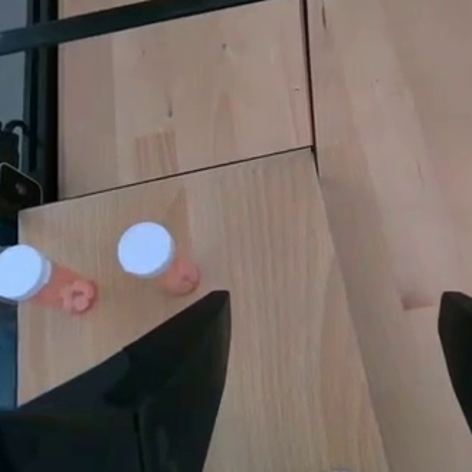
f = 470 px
So that the arms' paths don't cross, which object should the left-hand arm in the image handle, the white cap at [22, 268] or the bottle at [150, 259]?
Answer: the white cap
After rotating the photo 90 degrees clockwise, is the white cap at [22, 268] lower or higher than the bottle at [150, 259]?
Answer: higher
